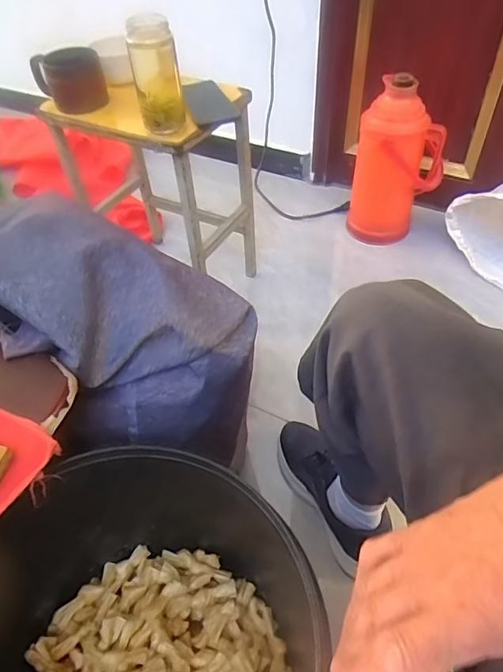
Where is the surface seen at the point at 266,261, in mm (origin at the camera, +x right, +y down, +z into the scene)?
(38, -186, 1229)

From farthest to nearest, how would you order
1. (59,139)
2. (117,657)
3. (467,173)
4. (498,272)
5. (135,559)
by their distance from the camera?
(467,173) > (498,272) > (59,139) > (135,559) > (117,657)

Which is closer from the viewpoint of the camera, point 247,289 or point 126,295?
point 126,295

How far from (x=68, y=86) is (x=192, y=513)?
2.350ft

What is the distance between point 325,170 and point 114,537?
1.134 meters

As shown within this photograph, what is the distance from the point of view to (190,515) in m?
0.622

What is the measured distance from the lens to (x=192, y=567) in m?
0.586

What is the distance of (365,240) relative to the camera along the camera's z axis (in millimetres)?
1263

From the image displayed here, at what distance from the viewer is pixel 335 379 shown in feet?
1.379

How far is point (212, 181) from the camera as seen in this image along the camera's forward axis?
1.502 m

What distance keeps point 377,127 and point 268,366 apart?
22.10 inches

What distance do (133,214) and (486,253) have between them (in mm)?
885

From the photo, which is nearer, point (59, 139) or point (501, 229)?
point (59, 139)

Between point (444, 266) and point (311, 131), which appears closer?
point (444, 266)

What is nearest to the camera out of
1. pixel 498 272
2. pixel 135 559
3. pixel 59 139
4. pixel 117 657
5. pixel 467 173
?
pixel 117 657

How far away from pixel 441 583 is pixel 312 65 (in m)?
1.215

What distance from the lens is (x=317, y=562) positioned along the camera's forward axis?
77.1cm

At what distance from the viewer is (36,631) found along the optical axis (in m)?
0.548

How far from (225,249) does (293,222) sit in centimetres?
22.7

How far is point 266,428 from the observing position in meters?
0.910

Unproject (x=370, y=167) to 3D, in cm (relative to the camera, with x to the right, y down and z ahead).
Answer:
(27.4, -38.8, 113.7)

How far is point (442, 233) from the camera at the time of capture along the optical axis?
4.059ft

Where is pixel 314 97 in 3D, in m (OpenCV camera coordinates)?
(0.159, -0.598, 1.237)
